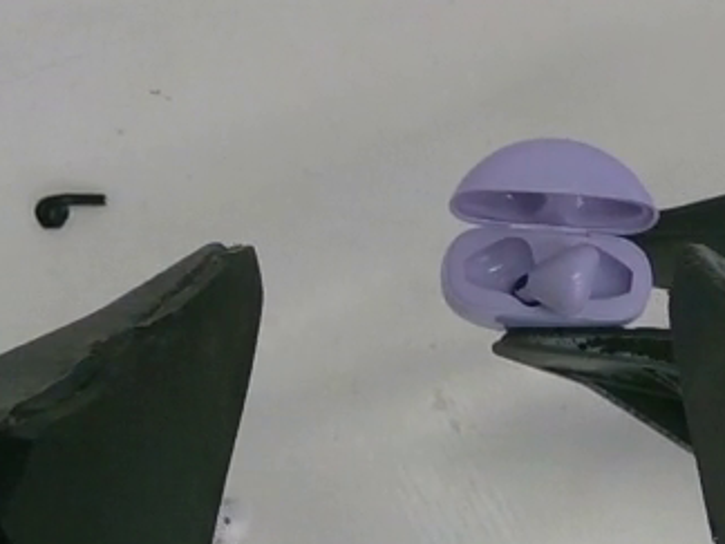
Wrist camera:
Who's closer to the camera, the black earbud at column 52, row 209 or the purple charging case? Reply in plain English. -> The purple charging case is closest.
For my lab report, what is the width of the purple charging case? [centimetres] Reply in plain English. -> I'd say 4.2 cm.
